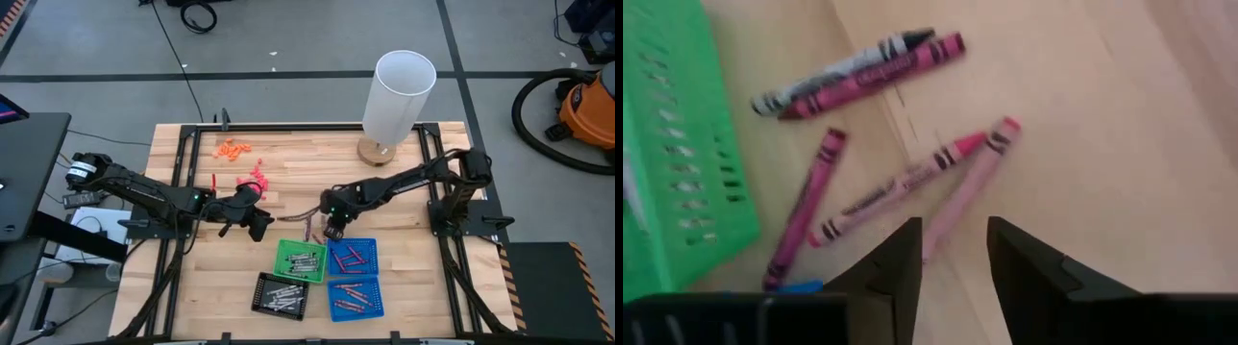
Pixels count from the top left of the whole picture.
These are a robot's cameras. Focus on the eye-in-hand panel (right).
Robot self-check: advance 1.1 inches in gripper direction; still short of the green tray seen at x=671, y=144?
No.

Horizontal alignment with the green tray seen at x=671, y=144 requires moving which way, left or right?
left

In the image, to point at the green tray seen at x=671, y=144, up or down for the end effector?
up

